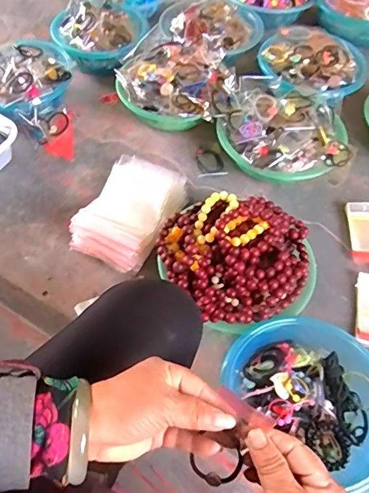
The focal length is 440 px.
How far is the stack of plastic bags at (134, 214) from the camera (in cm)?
78.6
